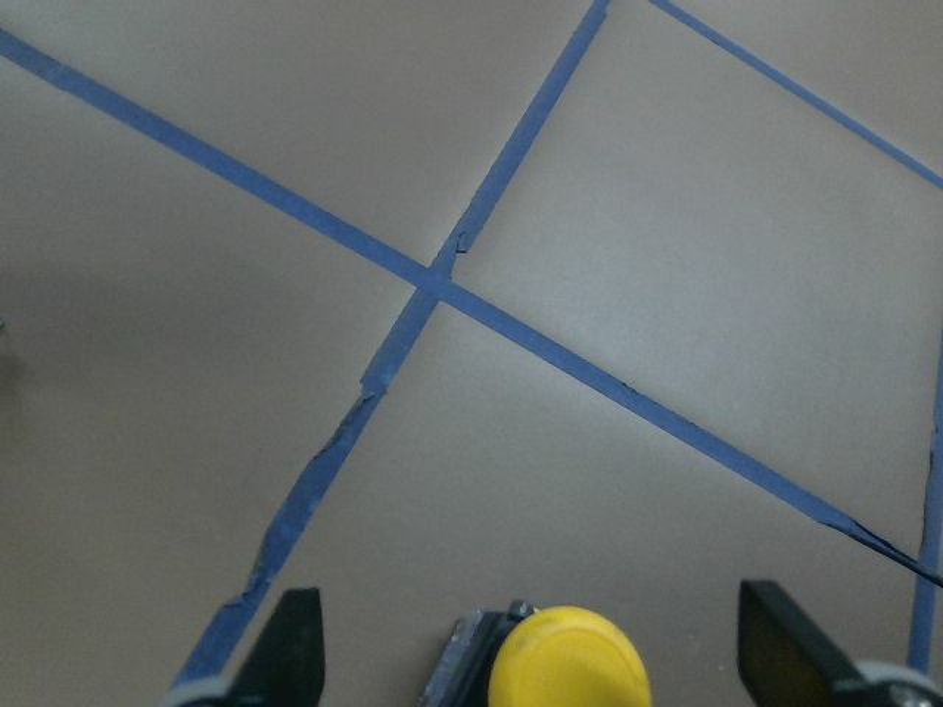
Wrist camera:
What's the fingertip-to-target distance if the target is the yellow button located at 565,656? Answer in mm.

16 millimeters, roughly.

